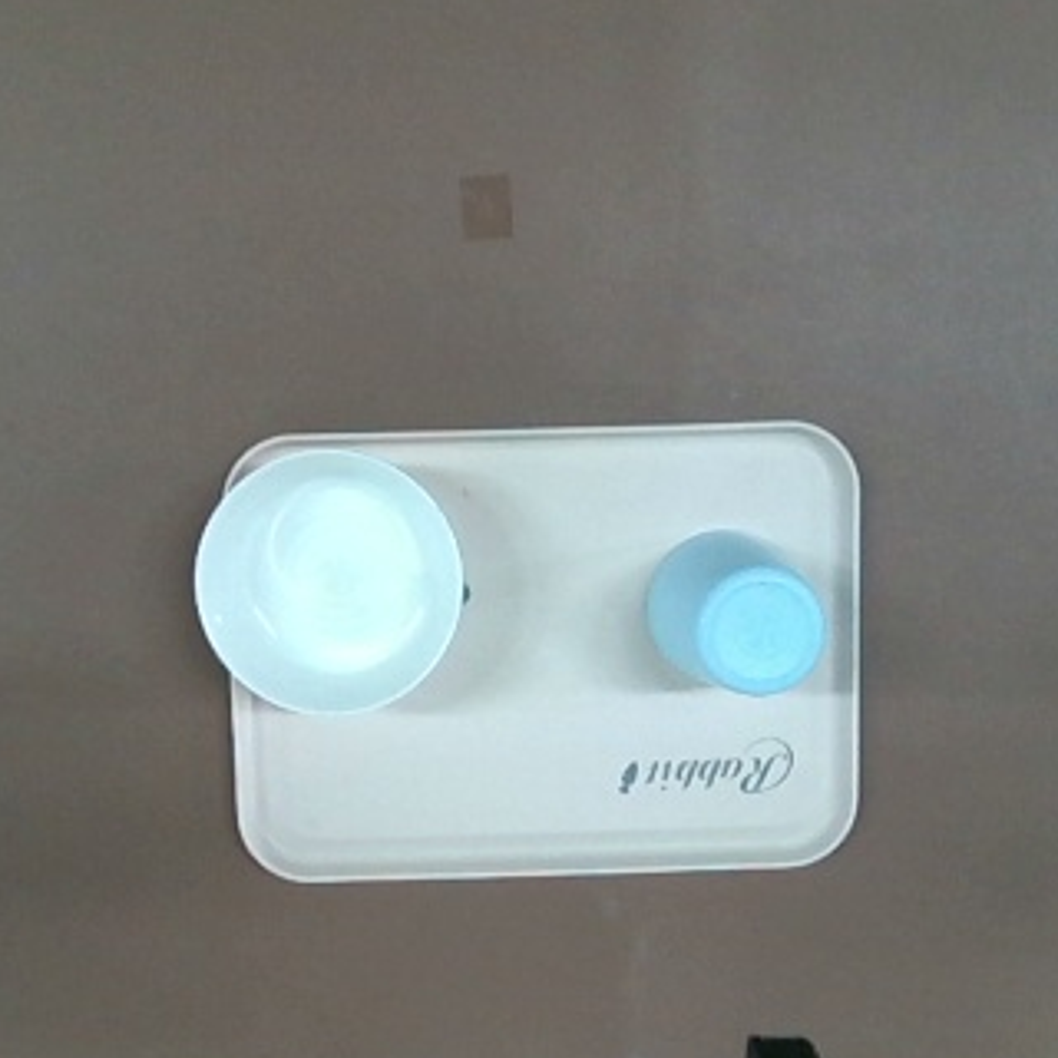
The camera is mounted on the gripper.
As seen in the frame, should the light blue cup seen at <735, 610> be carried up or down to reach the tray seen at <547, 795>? Down.
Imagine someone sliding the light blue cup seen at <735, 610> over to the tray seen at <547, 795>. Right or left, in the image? Left.
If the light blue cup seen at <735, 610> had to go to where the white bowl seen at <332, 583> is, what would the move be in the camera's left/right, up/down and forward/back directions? 17.5 centimetres left; 1.1 centimetres up; 7.2 centimetres forward.
